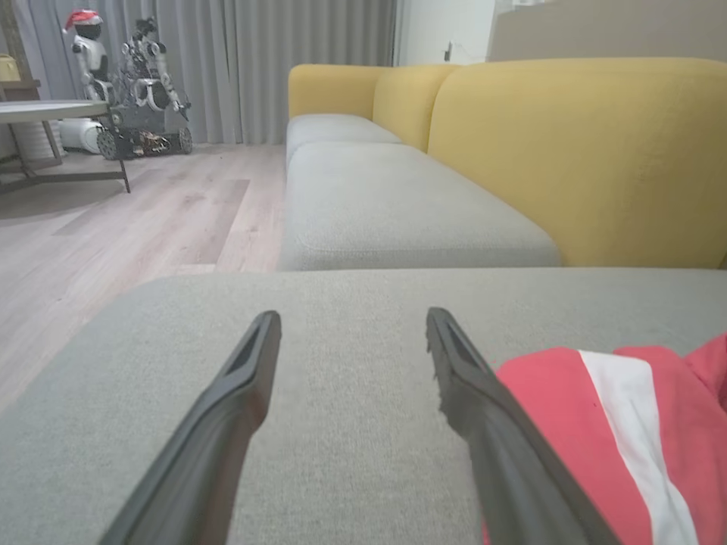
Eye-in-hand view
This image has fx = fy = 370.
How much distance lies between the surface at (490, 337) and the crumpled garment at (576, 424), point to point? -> 0.16 m.
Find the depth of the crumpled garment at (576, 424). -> 0.22 m.
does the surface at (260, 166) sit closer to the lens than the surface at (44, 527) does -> No.
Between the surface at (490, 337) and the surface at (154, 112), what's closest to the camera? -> The surface at (490, 337).
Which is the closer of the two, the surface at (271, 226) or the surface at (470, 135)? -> The surface at (470, 135).
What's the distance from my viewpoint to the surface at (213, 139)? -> 3.53 m.
